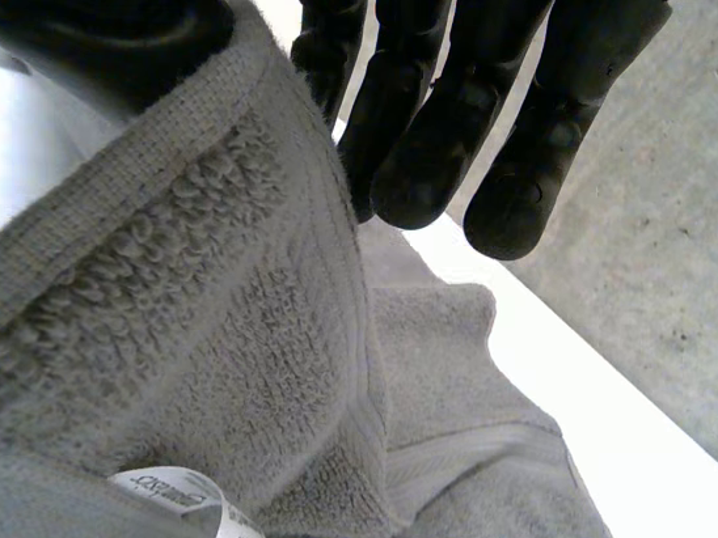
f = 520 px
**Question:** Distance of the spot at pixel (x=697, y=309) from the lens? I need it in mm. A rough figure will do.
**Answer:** 571

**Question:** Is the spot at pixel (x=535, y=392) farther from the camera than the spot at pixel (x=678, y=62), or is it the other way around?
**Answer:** spot at pixel (x=678, y=62)

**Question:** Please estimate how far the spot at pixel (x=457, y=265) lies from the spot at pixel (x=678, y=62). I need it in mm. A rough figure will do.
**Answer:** 336

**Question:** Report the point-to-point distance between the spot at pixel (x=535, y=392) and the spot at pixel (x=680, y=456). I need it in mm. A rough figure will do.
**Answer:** 190

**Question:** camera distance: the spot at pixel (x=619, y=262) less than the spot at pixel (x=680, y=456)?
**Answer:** No.

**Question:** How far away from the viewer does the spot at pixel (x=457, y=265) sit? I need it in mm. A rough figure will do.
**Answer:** 627

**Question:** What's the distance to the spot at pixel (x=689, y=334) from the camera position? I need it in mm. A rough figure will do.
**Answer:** 575

